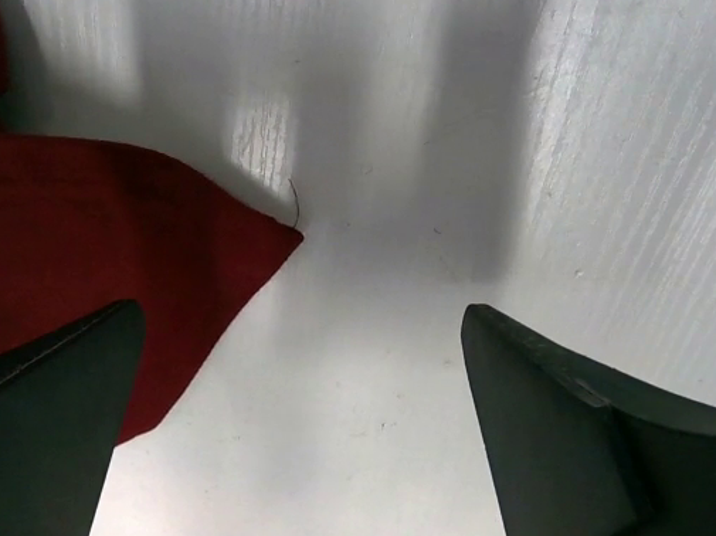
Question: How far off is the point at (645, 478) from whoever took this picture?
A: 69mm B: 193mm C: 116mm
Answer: A

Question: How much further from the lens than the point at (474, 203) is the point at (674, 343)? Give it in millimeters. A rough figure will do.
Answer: 24mm.

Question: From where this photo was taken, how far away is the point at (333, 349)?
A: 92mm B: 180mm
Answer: B

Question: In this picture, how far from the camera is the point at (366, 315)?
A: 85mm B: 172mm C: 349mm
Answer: B

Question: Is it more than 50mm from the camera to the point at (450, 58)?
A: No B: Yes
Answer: B

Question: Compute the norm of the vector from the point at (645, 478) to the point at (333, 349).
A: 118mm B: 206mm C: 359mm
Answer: A

